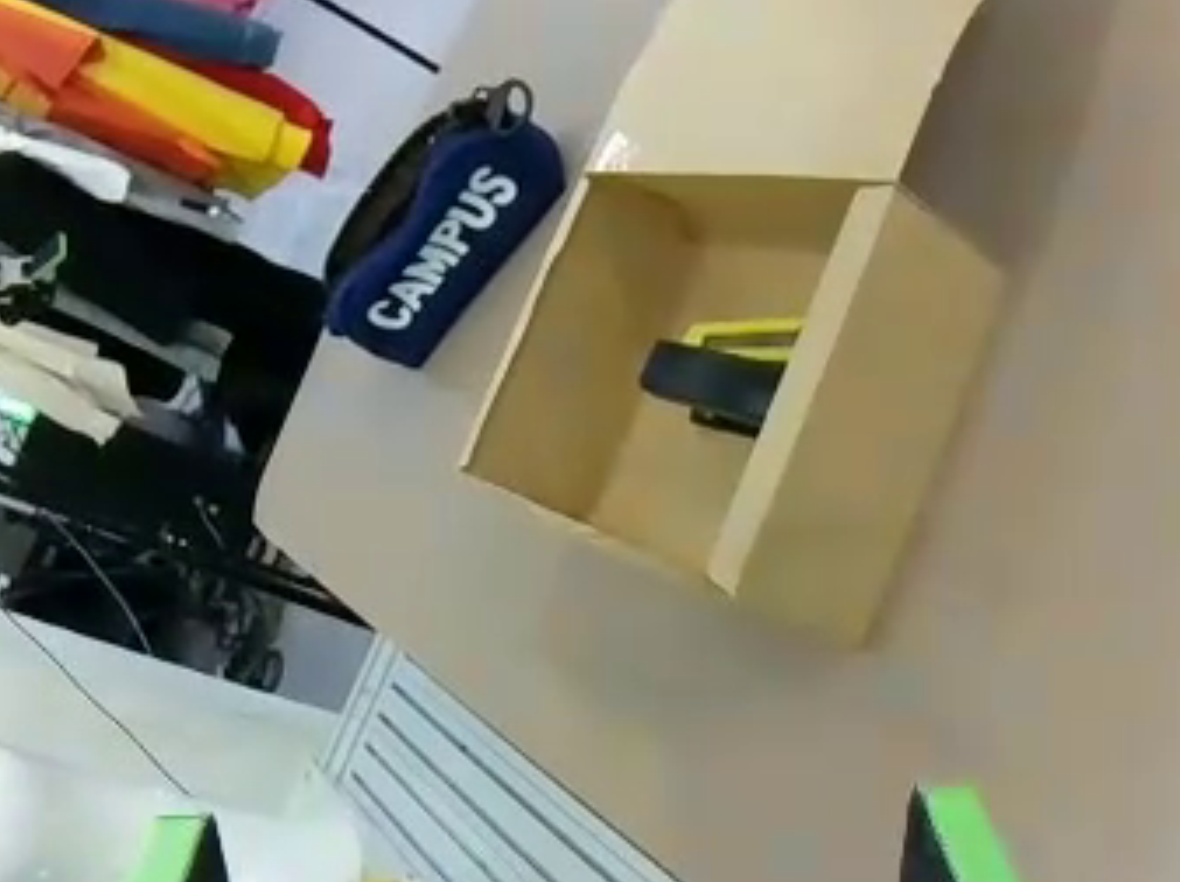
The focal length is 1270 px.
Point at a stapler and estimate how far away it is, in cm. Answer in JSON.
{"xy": [712, 376], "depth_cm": 61.6}
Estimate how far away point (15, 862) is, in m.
0.83
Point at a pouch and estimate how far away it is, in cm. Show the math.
Pixel: (446, 225)
Edges: (347, 338), (532, 109)
Span in the image = √((532 − 347)² + (338 − 109)²) = 294 px
Actual span ≈ 21.4 cm
Depth = focal length × actual span / span in the image = 1270 × 21.4 / 294 = 92.4 cm
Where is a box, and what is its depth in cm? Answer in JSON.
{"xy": [828, 456], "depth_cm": 50.4}
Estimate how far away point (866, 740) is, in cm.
51.8
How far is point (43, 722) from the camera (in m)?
1.94
